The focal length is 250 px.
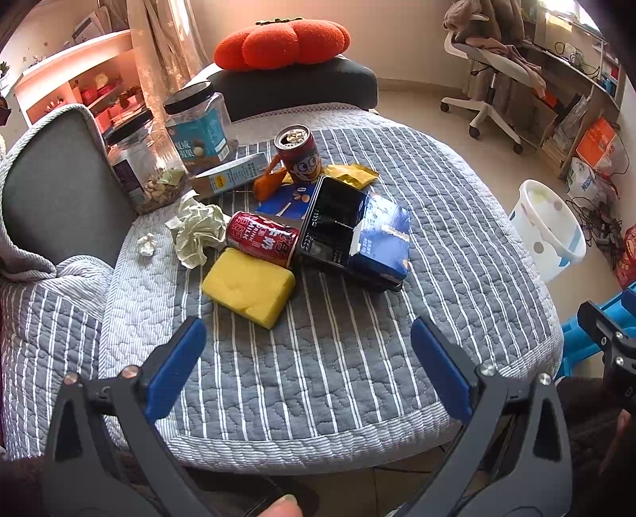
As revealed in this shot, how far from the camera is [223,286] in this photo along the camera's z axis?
0.242m

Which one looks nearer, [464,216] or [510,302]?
[510,302]

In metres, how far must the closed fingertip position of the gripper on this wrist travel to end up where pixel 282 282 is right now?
0.113

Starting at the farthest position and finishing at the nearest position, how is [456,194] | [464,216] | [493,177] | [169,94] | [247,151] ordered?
[169,94], [493,177], [247,151], [456,194], [464,216]

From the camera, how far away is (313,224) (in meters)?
0.270

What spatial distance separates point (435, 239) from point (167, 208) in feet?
1.384

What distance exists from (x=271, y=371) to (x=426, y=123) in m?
1.318

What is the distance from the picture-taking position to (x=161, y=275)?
292 millimetres

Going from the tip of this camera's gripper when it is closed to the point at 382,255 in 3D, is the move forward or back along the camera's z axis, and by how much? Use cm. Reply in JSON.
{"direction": "forward", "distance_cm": 9.2}

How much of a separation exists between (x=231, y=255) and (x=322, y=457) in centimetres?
23.0

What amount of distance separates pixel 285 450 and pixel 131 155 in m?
0.436

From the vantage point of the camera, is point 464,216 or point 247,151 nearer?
point 464,216

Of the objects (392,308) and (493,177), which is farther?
(493,177)

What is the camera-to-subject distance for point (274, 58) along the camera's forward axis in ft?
1.354

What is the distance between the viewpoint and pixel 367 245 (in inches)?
8.72

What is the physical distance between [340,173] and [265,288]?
210 mm

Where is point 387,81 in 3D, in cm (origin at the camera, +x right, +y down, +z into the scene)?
(54.7, -115.1, 130.9)

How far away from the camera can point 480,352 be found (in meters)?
0.203

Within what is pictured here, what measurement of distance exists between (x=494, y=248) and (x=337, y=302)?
0.804 ft

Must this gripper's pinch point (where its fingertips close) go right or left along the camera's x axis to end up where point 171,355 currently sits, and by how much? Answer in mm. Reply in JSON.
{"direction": "left", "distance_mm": 53}

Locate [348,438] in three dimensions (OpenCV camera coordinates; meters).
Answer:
(0.038, 0.173, 0.174)

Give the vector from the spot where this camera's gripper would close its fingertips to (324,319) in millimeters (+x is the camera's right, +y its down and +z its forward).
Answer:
(18, 37, 117)

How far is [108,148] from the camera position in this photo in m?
0.280

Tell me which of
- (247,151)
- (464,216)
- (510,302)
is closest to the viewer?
(510,302)

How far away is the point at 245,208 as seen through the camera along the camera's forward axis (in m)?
0.352

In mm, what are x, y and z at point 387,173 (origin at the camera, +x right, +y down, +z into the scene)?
(134, -127, 379)

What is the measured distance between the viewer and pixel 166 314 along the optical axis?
25.8 cm
